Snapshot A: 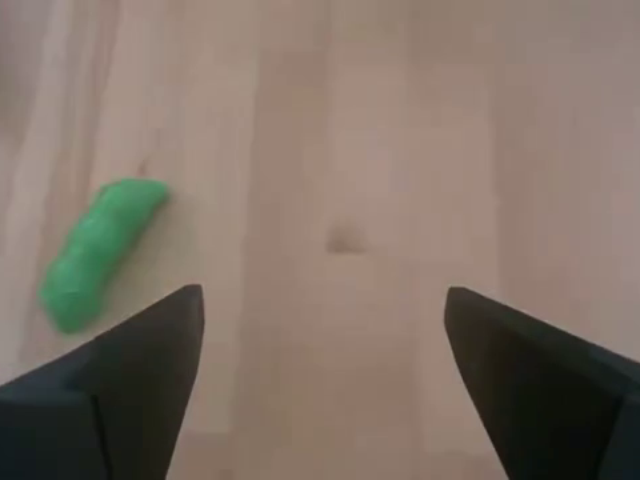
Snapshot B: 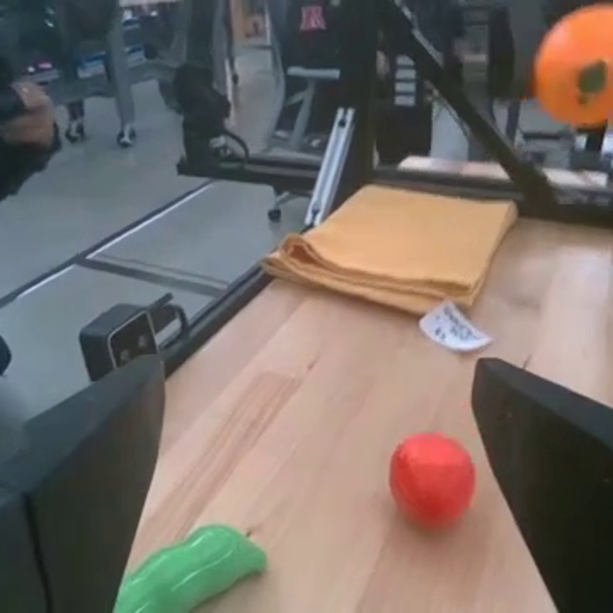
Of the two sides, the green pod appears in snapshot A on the left.
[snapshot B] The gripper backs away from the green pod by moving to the right.
